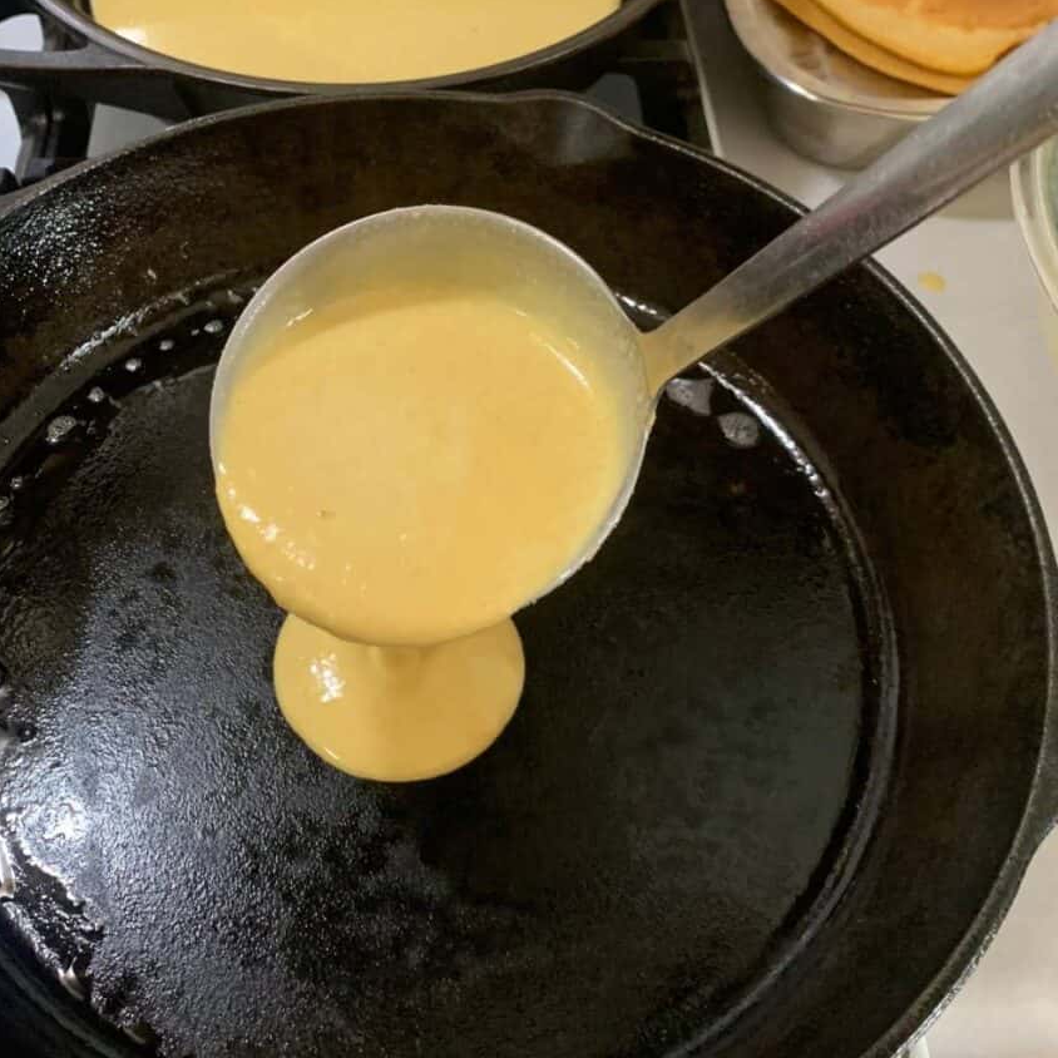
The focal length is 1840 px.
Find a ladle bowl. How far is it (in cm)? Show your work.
Position in the image: (456, 270)
Edges: (283, 266), (641, 359)
Size in the image = √((641 − 283)² + (359 − 266)²) = 370 px
Physical size ≈ 8.0 cm
Distance = focal length × physical size ÷ size in the image = 1840 × 8.0 ÷ 370 = 39.8 cm
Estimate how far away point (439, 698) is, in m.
0.415
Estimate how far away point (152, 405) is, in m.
0.459
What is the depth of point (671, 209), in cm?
46.0
